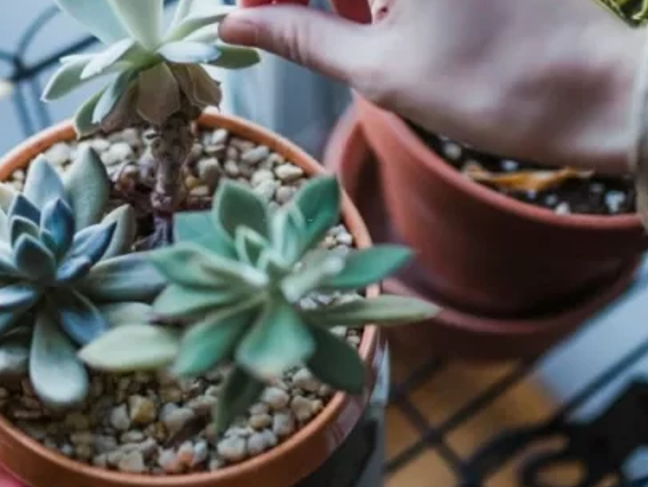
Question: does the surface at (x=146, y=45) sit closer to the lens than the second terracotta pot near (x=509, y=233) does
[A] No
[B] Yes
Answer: [B]

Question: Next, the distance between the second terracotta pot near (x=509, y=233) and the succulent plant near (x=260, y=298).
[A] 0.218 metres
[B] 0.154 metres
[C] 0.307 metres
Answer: [A]

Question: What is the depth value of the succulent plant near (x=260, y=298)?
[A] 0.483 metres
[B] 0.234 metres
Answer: [A]

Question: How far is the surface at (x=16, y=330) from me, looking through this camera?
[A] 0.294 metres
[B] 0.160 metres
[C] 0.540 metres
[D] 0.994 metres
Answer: [C]

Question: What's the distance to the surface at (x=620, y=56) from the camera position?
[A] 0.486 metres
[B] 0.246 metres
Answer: [A]

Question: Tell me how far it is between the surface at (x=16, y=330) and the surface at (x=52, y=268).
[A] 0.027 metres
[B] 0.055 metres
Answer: [A]

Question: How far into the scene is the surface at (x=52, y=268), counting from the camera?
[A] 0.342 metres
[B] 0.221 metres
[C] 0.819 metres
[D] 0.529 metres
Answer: [D]

